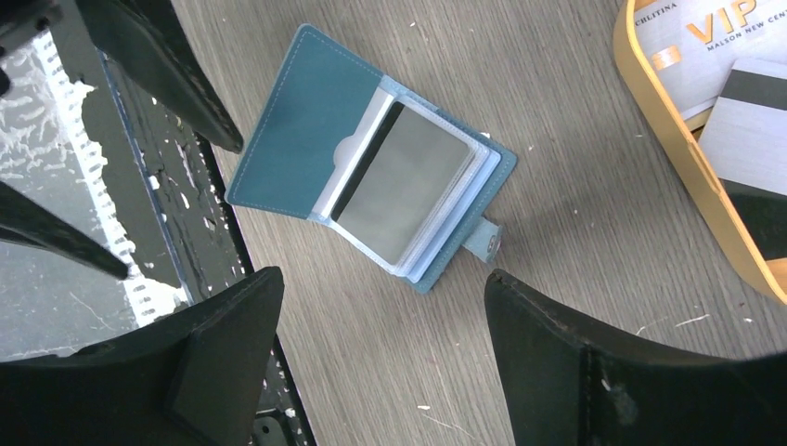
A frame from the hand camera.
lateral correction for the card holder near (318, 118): Left
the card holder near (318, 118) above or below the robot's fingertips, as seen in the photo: Above
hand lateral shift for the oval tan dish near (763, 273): Right by 16.4 centimeters
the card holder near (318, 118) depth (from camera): 22.8 centimeters
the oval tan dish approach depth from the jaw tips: 1.2 centimeters
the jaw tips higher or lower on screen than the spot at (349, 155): Lower
